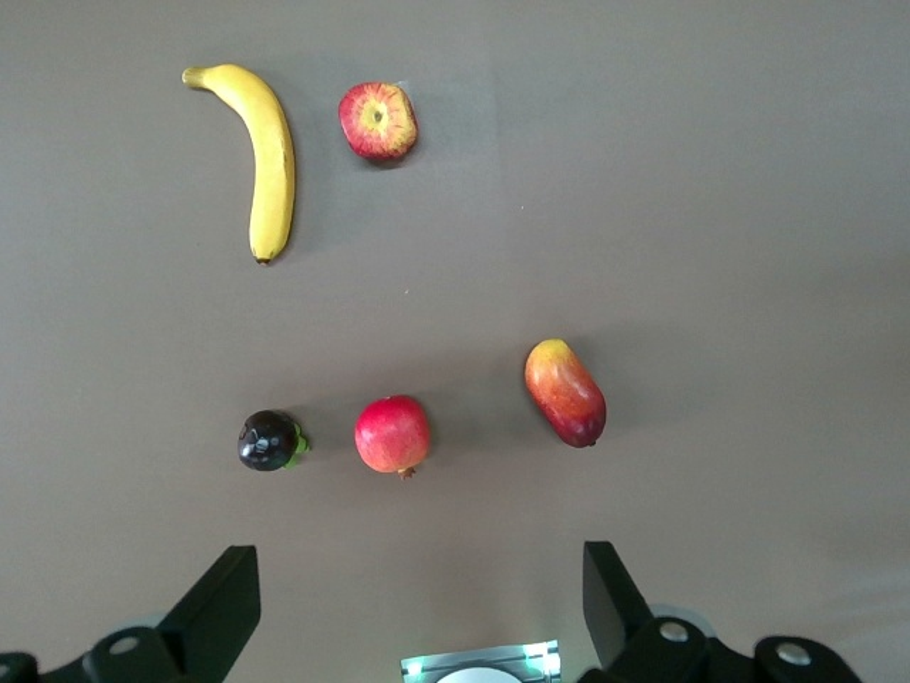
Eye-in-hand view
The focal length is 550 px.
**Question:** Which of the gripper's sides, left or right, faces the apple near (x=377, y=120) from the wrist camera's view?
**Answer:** left

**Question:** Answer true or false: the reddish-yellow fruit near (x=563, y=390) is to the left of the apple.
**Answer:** false

